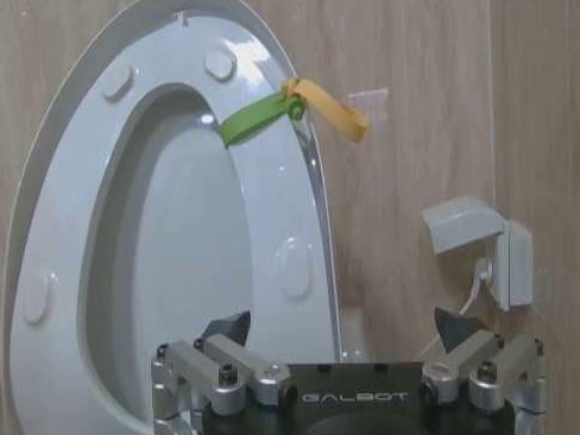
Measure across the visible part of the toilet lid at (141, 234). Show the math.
True size ≈ 37.0 cm
Opposite edges: (8, 245), (327, 219)
Apparent size = √((327 − 8)² + (245 − 219)²) = 320 px
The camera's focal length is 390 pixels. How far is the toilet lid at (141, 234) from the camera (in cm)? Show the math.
Depth = focal length × true size / apparent size = 390 × 37.0 / 320 = 45.1 cm
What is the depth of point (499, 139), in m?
0.694
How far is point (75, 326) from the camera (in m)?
0.421
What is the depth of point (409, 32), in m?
0.715
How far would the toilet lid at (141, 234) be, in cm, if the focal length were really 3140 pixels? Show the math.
Depth = focal length × true size / apparent size = 3140 × 37.0 / 320 = 363.1 cm
